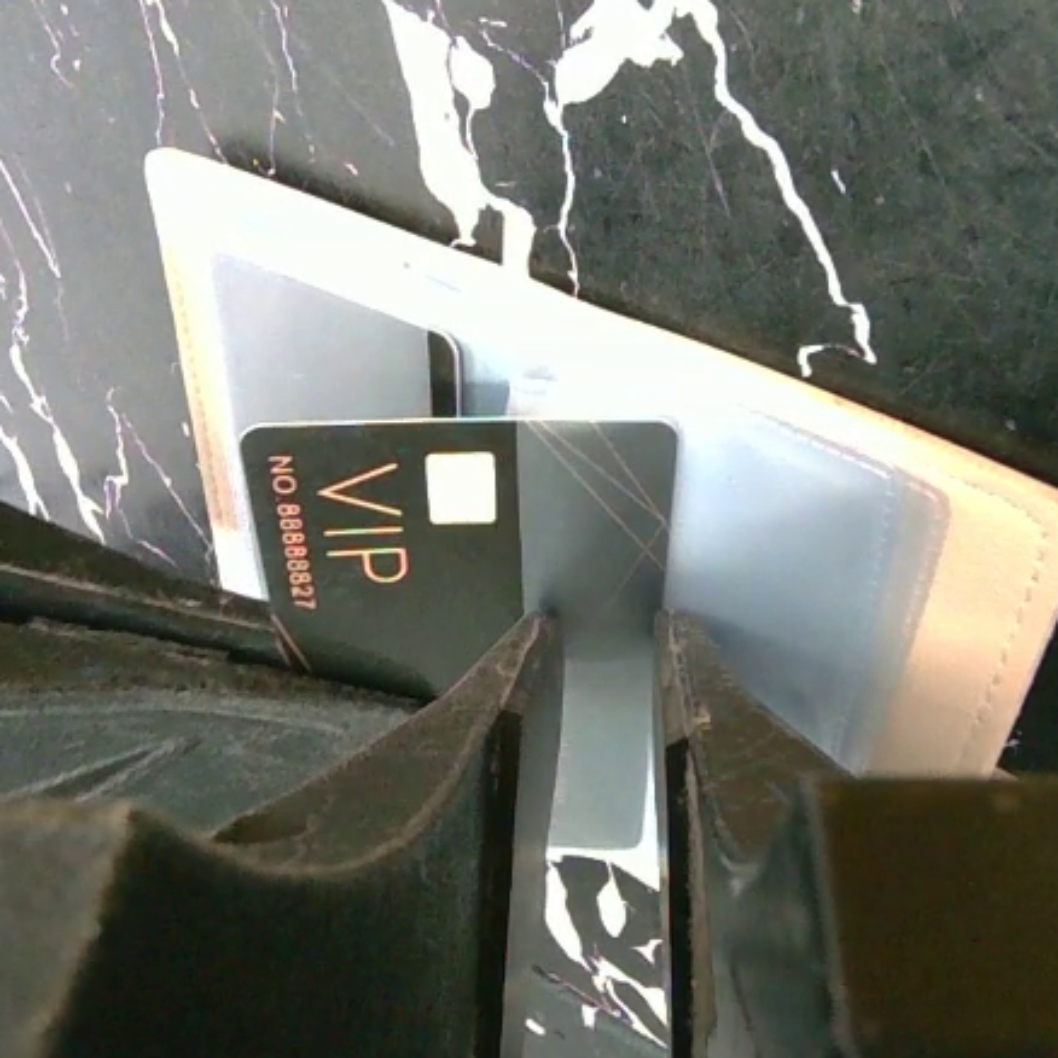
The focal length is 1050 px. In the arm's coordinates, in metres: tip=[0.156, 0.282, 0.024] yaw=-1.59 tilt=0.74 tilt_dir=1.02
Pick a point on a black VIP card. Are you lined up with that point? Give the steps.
Black VIP card: pixel (404, 539)
Spot straight below the gripper: (613, 625)
Offset right in the image ~ -0.023 m
Offset up in the image ~ 0.015 m
Image right, in the arm's axes = (cos(yaw), sin(yaw)) = (cos(-1.59), sin(-1.59)) = (-0.019, -1.000)
Image up, in the arm's axes = (-sin(yaw), cos(yaw)) = (1.000, -0.019)
Move = offset right * image right + offset up * image up = -0.023 * (-0.019, -1.000) + 0.015 * (1.000, -0.019) = (0.015, 0.023) m
New position = tip + move = (0.156, 0.282) + (0.015, 0.023) = (0.171, 0.305) m
Distance to move = sqrt(0.015**2 + 0.023**2) = 0.027 m
Lined up (within 0.02 m)? 0.027 >= 0.02, so no
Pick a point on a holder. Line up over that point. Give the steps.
Holder: pixel (996, 621)
Spot straight below the gripper: (613, 625)
Offset right in the image ~ 0.051 m
Offset up in the image ~ 0.020 m
Image right, in the arm's axes = (cos(yaw), sin(yaw)) = (cos(-1.59), sin(-1.59)) = (-0.019, -1.000)
Image up, in the arm's axes = (-sin(yaw), cos(yaw)) = (1.000, -0.019)
Move = offset right * image right + offset up * image up = 0.051 * (-0.019, -1.000) + 0.020 * (1.000, -0.019) = (0.019, -0.051) m
New position = tip + move = (0.156, 0.282) + (0.019, -0.051) = (0.175, 0.231) m
Distance to move = sqrt(0.019**2 + (-0.051)**2) = 0.054 m
Lined up to begin with (within 0.02 m)? 0.054 >= 0.02, so no
